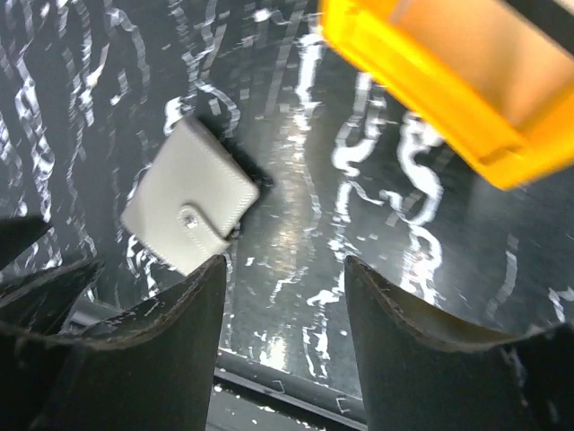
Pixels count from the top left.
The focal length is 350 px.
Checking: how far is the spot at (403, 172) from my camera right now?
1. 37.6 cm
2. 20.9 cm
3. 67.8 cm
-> 2
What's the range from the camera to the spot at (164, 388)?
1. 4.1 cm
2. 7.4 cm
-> 2
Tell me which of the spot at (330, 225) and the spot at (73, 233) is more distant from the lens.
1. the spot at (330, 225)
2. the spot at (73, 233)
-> 2
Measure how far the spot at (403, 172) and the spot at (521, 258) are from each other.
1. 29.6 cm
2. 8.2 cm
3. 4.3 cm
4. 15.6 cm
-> 2
